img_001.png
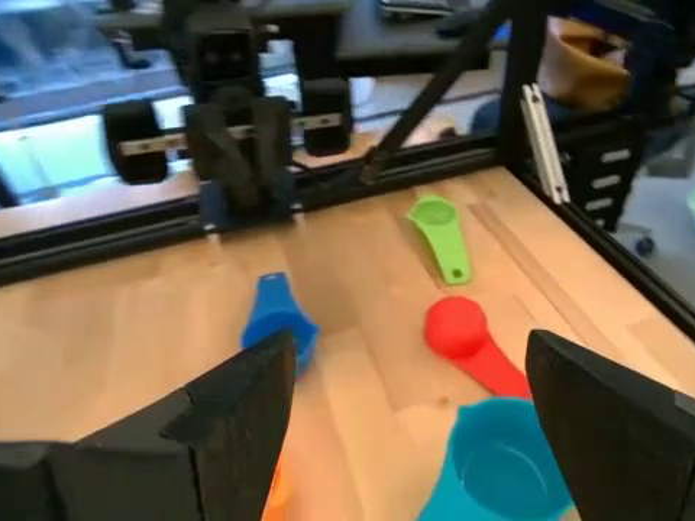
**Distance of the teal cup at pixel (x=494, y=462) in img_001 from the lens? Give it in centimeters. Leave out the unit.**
35.2

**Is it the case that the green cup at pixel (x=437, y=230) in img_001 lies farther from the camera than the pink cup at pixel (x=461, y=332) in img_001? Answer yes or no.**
yes

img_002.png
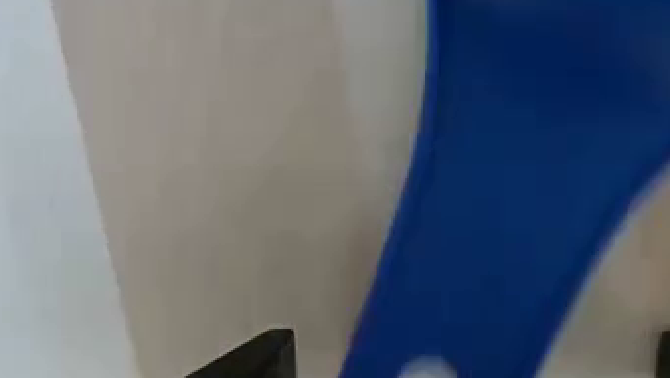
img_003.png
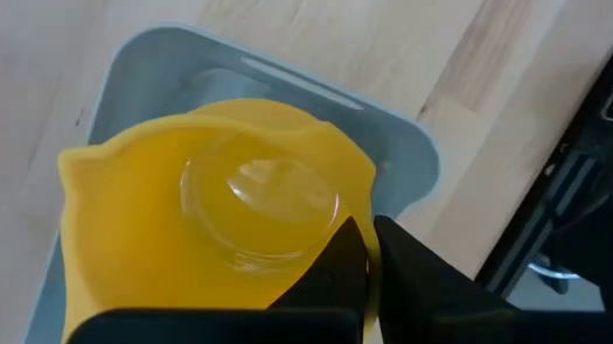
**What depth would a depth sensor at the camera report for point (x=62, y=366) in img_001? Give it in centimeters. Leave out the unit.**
45.5

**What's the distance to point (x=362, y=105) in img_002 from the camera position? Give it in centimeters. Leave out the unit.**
11.0

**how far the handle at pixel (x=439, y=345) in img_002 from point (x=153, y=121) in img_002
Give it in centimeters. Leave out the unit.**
6.5

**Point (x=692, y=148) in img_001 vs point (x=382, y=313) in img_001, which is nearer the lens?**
point (x=382, y=313) in img_001

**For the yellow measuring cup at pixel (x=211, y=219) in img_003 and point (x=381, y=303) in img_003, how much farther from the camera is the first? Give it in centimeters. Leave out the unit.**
5.3

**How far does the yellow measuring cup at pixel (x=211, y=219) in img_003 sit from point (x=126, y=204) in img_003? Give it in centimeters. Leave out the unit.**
3.0

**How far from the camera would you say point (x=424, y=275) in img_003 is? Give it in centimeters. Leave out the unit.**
6.8

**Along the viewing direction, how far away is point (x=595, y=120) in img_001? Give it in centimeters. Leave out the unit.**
70.2

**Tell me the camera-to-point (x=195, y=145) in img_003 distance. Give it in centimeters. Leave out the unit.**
13.0

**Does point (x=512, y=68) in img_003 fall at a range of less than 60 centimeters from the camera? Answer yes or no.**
yes

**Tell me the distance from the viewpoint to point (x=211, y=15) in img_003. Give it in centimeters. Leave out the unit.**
22.5

